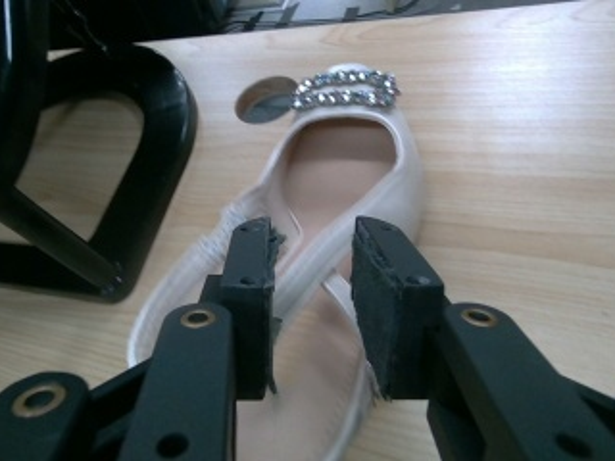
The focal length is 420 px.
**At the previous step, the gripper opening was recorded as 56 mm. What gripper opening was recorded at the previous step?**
The recorded gripper opening was 56 mm.

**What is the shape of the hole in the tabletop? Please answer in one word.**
Round

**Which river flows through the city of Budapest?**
The Danube flows through Budapest.

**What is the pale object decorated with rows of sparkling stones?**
It is a shoe.

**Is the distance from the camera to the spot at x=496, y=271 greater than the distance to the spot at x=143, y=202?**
No.

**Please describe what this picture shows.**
The picture shows a black two-jawed gripper above a pale, flat shoe with sparkling stones on a light wooden surface, with a glossy black frame to the left.

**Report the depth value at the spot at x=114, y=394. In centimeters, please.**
6

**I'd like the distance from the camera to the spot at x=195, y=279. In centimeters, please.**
22

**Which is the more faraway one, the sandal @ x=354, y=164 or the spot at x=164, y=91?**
spot at x=164, y=91

